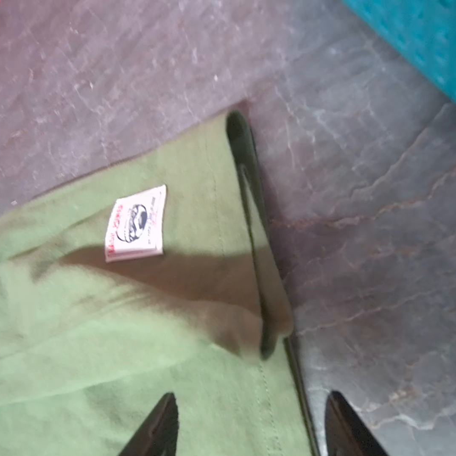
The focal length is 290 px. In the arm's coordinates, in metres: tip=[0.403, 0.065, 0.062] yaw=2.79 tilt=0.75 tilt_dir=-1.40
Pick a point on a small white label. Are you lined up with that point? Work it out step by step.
Small white label: at (135, 224)
Going straight down, the gripper lands at: (285, 376)
Gap right in the image ≈ -0.082 m
Gap up in the image ≈ 0.074 m
Image right, in the arm's axes = (cos(yaw), sin(yaw)) = (cos(2.79), sin(2.79)) = (-0.939, 0.344)
Image up, in the arm's axes = (-sin(yaw), cos(yaw)) = (-0.344, -0.939)
Move = gap right × image right + gap up × image up = -0.082 × (-0.939, 0.344) + 0.074 × (-0.344, -0.939) = (0.052, -0.098) m
Goal = tip + move = (0.403, 0.065) + (0.052, -0.098) = (0.455, -0.033) m
Distance to move = √(0.052² + (-0.098)²) = 0.111 m
Lined up (within 0.02 m)? 0.111 ≥ 0.02, so no
